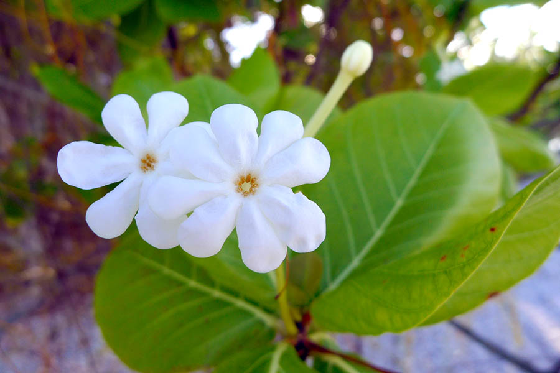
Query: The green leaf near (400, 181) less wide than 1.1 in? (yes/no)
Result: No
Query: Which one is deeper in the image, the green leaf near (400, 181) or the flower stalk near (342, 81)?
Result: The green leaf sits farther back.
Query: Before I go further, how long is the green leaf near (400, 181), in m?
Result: I'd put the green leaf near (400, 181) at 0.072 m.
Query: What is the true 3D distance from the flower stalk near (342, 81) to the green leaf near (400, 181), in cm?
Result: Straight line: 3.7 cm.
